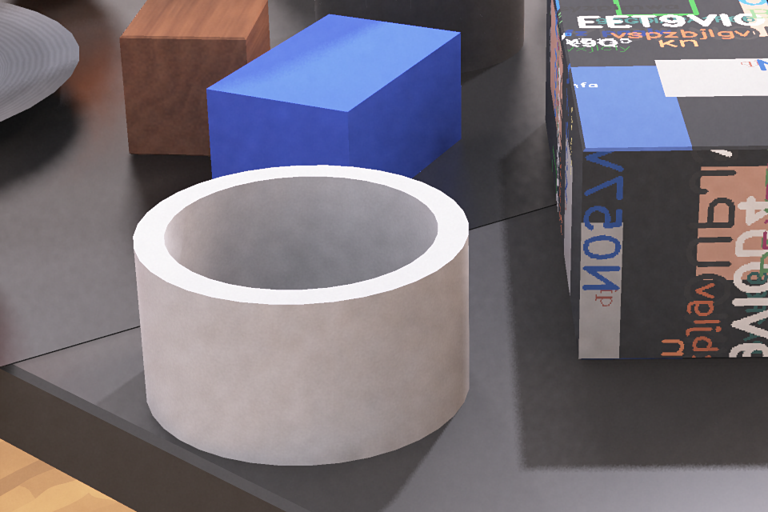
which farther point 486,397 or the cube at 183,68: the cube at 183,68
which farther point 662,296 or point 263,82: point 263,82
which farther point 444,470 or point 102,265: point 102,265
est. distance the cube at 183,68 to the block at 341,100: 3 in
